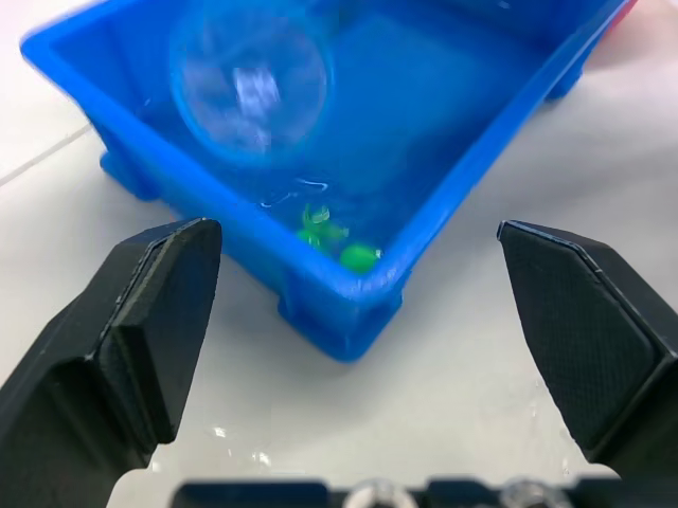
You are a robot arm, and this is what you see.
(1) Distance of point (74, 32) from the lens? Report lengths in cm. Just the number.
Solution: 19.2
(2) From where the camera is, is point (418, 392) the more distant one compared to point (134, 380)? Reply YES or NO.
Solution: YES
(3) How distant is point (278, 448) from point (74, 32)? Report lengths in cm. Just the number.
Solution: 21.0
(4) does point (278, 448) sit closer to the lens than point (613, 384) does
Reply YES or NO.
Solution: NO
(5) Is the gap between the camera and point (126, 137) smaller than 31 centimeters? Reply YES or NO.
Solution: YES
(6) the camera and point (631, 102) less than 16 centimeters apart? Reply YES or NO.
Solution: NO
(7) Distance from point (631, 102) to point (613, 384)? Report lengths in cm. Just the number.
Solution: 31.1
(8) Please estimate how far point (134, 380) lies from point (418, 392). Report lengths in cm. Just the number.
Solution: 15.3
